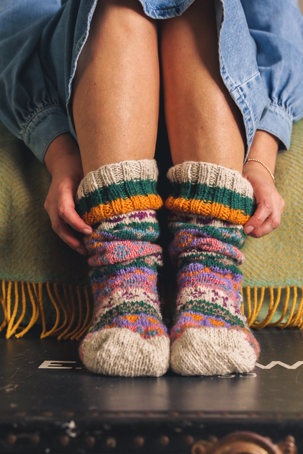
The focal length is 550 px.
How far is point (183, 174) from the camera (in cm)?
67.8
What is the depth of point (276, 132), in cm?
82.2
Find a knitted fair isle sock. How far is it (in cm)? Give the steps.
Pixel: (123, 270)
Endpoints: (119, 163), (128, 375)
Size in pixels = sqrt((128 - 119)^2 + (375 - 163)^2) = 212 px
Physical size: about 25.1 cm
Depth = focal length * physical size / size in pixels = 550 * 25.1 / 212 = 65.1 cm
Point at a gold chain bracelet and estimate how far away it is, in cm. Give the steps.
Pixel: (263, 165)
Endpoints: (249, 158), (275, 180)
Size in pixels = sqrt((275 - 249)^2 + (180 - 158)^2) = 34 px
Physical size: about 4.9 cm
Depth = focal length * physical size / size in pixels = 550 * 4.9 / 34 = 79.3 cm
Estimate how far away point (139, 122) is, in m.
0.675
